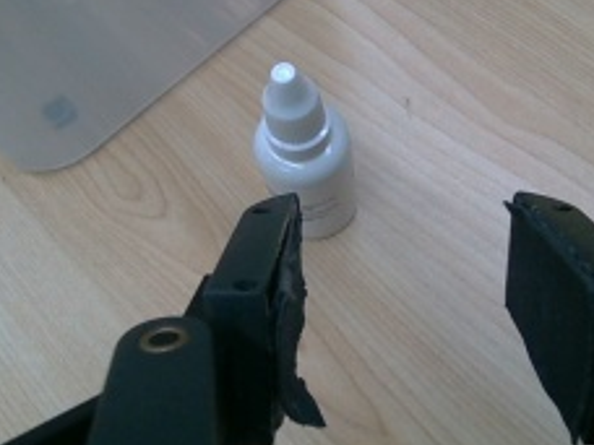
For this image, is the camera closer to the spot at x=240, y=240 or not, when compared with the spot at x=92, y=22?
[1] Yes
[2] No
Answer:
1
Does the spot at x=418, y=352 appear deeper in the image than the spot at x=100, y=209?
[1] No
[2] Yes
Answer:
1
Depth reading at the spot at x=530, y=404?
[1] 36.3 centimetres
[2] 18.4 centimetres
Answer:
2
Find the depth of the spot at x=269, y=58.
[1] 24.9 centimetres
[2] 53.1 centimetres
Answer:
1
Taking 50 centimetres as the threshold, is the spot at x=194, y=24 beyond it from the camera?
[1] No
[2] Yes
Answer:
1
